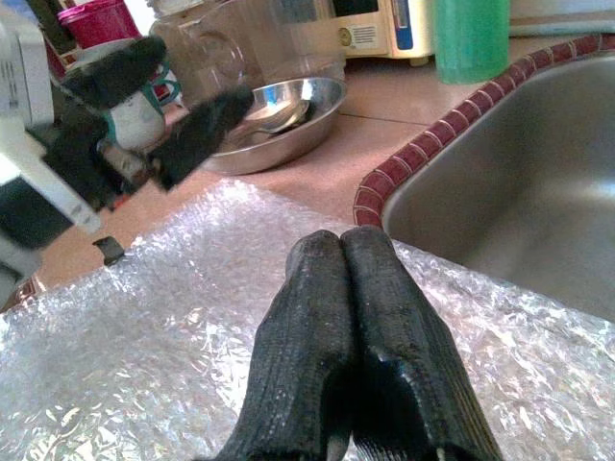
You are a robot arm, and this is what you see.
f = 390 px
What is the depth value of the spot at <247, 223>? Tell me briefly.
Maybe 22 cm.
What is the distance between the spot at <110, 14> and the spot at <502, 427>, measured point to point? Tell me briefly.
Estimated: 72 cm.
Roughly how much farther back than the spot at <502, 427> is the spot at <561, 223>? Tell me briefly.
Close to 27 cm.
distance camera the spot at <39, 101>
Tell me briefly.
Looks like 16 cm.
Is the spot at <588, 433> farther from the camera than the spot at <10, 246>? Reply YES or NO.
NO.
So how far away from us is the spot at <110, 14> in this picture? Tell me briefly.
Close to 59 cm.
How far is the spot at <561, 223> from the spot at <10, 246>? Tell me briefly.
Roughly 43 cm in a straight line.
